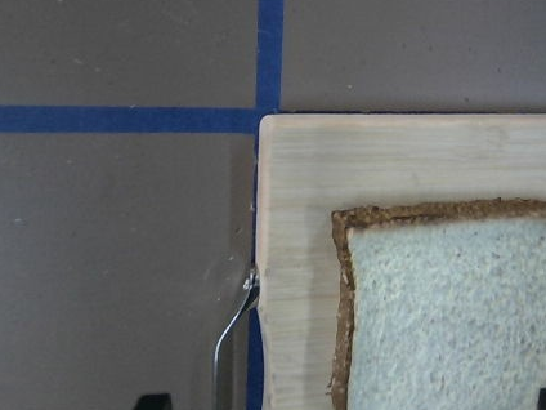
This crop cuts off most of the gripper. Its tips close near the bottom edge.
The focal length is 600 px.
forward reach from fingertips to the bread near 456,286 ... 91 mm
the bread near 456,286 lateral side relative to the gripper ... right
